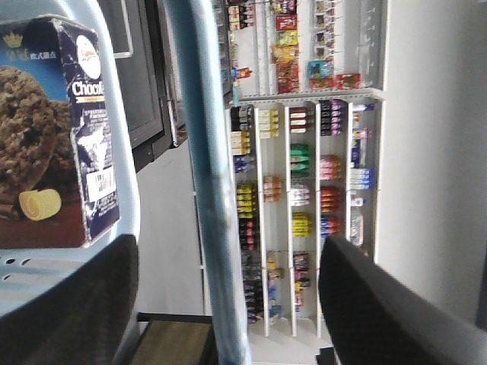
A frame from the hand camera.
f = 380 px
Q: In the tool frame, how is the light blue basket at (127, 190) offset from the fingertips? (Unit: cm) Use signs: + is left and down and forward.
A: [7.3, 4.2, 14.2]
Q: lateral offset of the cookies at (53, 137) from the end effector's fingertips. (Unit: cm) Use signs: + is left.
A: 9.5
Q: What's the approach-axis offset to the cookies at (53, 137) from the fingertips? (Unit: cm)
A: 9.6
